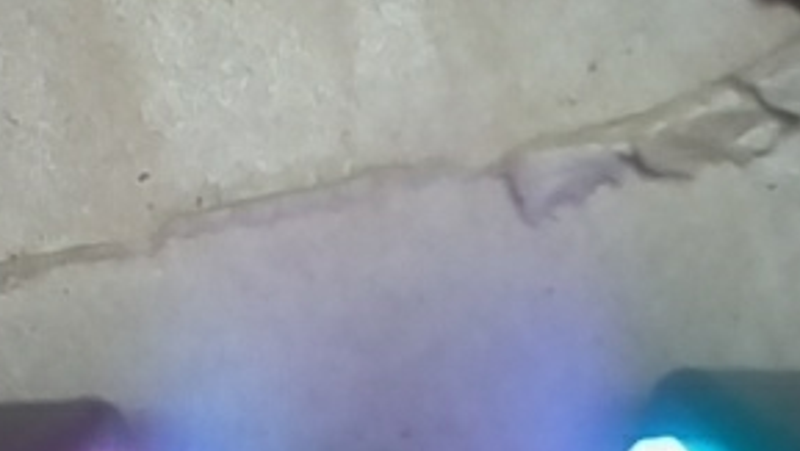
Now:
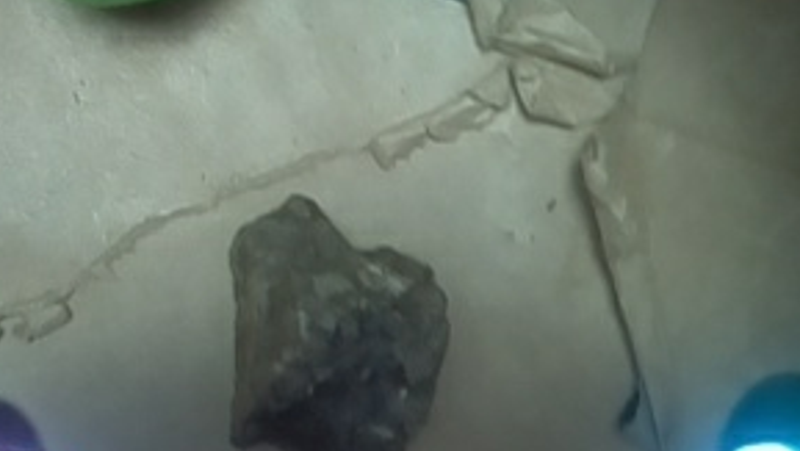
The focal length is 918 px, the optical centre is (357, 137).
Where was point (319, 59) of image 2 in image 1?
out of view
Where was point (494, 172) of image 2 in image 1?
[765, 261]
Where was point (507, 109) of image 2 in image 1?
out of view
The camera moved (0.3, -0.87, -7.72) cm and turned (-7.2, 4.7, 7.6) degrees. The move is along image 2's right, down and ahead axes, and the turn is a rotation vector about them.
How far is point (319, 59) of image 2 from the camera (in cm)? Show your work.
Same point in image 1: out of view, so can't triangulate
Depth by eye ≈ 14.4 cm
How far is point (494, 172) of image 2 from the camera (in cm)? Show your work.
Same point in image 1: (765, 261)
Lens distortion: small
Corrected for the turn = (765, 261) rotated by (7.2, -4.7, -7.6) degrees = (681, 95)
Shift in x = 681 - 494 = 187 px
Pixels from centre = 681 - 357 = 324 px
Depth = (focal length × move right - pixels from centre × move ahead) / shift = (918 × 0.3 - 324 × (-7.72)) / 187 = (275.4 - (-2501.28)) / 187 = 2776.68 / 187 = 14.8 cm
